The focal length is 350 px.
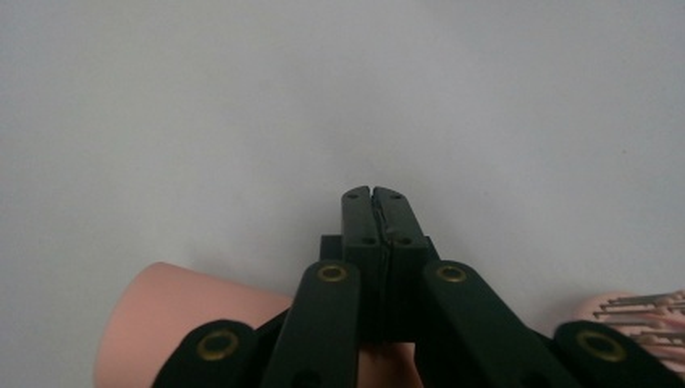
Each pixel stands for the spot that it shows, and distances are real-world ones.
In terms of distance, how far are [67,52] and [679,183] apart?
234 mm

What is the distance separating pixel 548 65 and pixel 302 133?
0.365 ft

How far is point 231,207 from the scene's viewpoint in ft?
0.366

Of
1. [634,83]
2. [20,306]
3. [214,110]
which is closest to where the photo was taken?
[20,306]

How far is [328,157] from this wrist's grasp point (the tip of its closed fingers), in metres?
0.025

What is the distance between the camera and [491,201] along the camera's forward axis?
0.124 m

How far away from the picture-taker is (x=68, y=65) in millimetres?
120

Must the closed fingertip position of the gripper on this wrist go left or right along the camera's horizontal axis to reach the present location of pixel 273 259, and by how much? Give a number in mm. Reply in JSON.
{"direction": "left", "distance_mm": 30}

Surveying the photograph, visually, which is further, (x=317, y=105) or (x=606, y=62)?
(x=606, y=62)

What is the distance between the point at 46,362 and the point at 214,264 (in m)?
0.048

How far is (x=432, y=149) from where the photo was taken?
0.421 ft

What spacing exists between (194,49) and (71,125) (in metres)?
0.048

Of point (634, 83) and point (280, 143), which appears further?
point (634, 83)

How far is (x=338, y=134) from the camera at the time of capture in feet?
0.411

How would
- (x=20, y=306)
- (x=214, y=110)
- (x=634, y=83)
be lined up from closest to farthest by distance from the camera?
(x=20, y=306) < (x=214, y=110) < (x=634, y=83)

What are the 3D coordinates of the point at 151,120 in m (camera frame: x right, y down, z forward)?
(-0.064, -0.025, 0.118)

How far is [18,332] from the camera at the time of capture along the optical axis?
0.306 feet

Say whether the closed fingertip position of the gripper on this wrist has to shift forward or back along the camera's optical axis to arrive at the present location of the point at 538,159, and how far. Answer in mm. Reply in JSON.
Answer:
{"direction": "forward", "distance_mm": 21}

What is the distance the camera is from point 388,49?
14.1 centimetres

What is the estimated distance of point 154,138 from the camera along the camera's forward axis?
11.6 cm

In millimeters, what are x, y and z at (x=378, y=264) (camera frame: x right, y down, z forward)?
(8, 15, 75)

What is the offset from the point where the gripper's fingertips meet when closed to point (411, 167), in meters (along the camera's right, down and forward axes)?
(0.016, -0.016, 0.012)

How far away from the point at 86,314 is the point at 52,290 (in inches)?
0.47

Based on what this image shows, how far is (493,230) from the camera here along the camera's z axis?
120mm

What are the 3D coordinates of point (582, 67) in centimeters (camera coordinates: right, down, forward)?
(10.5, -5.6, 15.3)

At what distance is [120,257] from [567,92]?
17.6 cm

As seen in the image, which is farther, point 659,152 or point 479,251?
point 659,152
